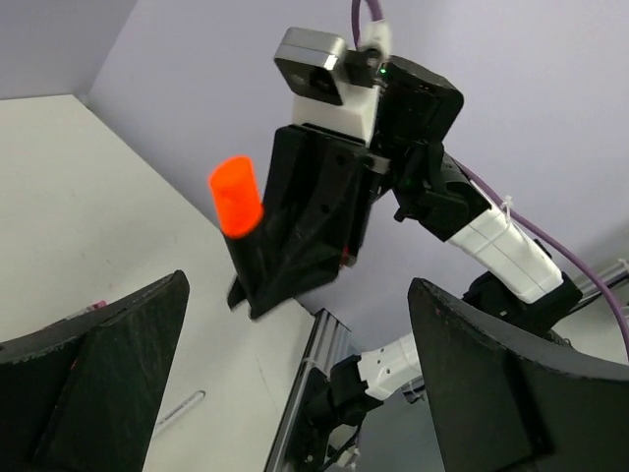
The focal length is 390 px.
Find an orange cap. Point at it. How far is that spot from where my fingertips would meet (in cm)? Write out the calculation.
Where the fingertips would meet: pixel (297, 284), depth ≈ 14.9 cm
Orange cap: pixel (232, 184), depth ≈ 17.7 cm
Ahead = object depth - fingertip depth = 17.7 - 14.9 = 2.8 cm
Right of the fingertips ≈ -3.1 cm
Down from the fingertips ≈ -4.3 cm
Straight-line distance = √(ahead² + right² + down²) = √(2.8² + (-3.1)² + (-4.3)²) = 6.0 cm
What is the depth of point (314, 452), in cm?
61.7
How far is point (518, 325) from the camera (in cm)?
46.8
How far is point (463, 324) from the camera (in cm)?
9.6
